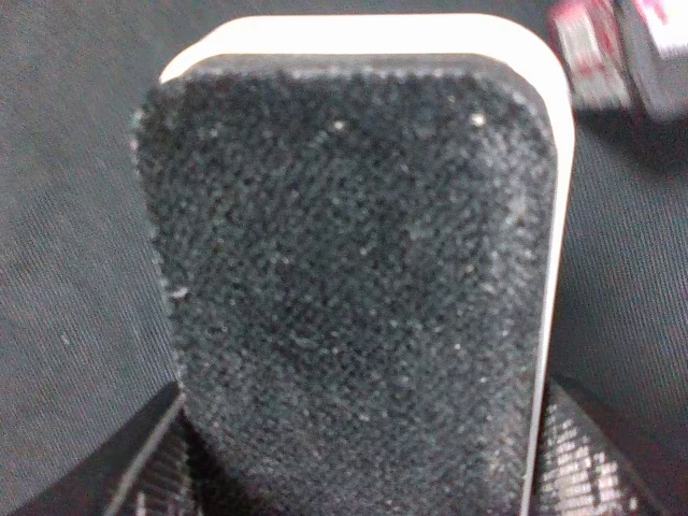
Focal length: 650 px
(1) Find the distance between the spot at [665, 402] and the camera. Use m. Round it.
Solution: Around 0.30 m
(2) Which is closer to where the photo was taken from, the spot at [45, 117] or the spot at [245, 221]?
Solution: The spot at [245, 221]
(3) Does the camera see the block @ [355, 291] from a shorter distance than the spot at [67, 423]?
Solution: Yes
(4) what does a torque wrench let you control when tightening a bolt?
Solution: how much twisting force you apply
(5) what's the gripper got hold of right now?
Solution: a fuzzy black pad with a white edge
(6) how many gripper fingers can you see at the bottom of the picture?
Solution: there are two gripper fingers in view.
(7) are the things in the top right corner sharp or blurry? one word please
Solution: blurry
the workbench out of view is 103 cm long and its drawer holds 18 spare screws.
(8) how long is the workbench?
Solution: the workbench is 103 cm long.
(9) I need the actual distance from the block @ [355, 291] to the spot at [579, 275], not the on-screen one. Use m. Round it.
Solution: Around 0.23 m
